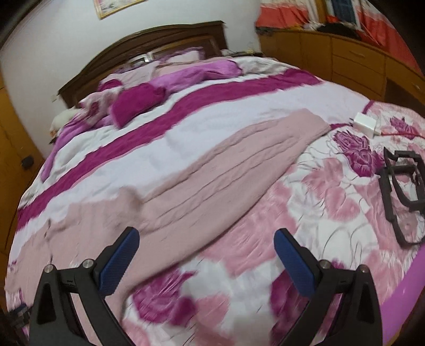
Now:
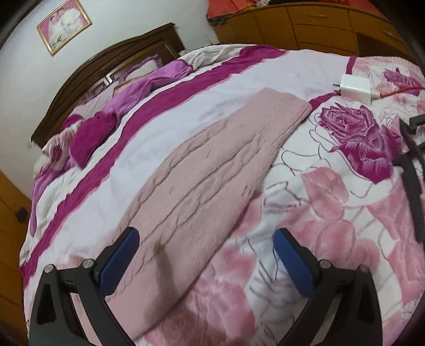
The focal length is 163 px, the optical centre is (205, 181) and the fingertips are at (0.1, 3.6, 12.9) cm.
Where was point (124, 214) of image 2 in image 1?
[190, 164]
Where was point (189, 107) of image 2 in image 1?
[246, 104]
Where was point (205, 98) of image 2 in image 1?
[258, 101]
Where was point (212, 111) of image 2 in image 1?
[266, 112]
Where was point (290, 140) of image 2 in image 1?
[314, 143]
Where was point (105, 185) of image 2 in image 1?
[161, 142]
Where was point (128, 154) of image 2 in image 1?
[192, 123]
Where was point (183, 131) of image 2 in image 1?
[246, 118]
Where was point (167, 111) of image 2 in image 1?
[227, 101]
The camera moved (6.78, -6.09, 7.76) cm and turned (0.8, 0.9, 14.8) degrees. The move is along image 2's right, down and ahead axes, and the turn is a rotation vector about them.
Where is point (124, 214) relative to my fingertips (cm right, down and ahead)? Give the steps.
Same point in image 1: (190, 164)
Lens distortion: too large to triangulate
Estimated depth ≈ 17.1 cm
Right of the camera ≈ -9.5 cm
Down from the camera ≈ 3.9 cm
Offset = (right, down, depth) − fingertips = (-9.5, 3.9, 17.1) − (0.1, 3.6, 12.9) = (-9.6, 0.3, 4.2) cm
Between the fingers? no
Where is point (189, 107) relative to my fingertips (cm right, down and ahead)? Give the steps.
Same point in image 1: (246, 104)
Lens distortion: too large to triangulate
Estimated depth ≈ 25.1 cm
Right of the camera ≈ -2.6 cm
Down from the camera ≈ -12.4 cm
Offset = (right, down, depth) − fingertips = (-2.6, -12.4, 25.1) − (0.1, 3.6, 12.9) = (-2.7, -16.0, 12.2) cm
Between the fingers? no
